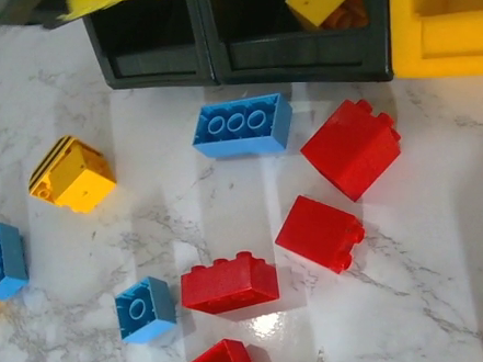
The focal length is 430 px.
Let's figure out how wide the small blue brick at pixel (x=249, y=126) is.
0.037 m

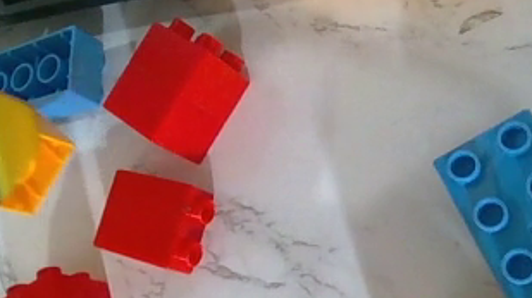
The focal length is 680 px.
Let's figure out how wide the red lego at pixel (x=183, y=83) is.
0.042 m

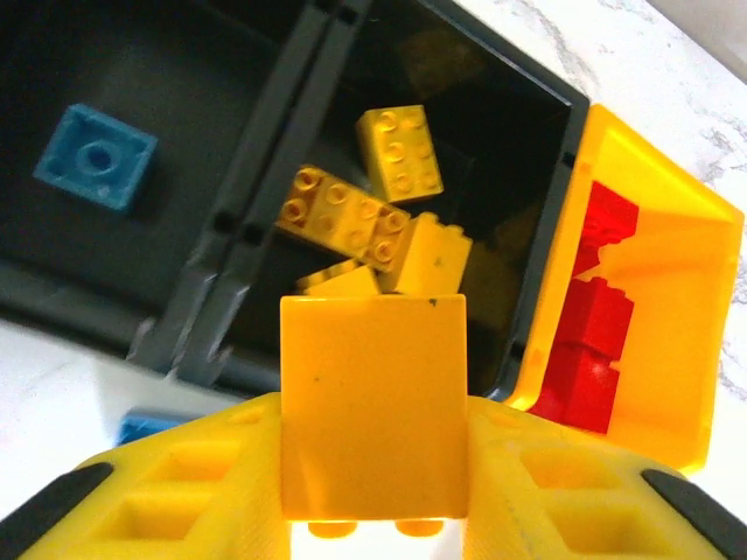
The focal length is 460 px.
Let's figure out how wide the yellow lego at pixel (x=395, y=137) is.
0.035 m

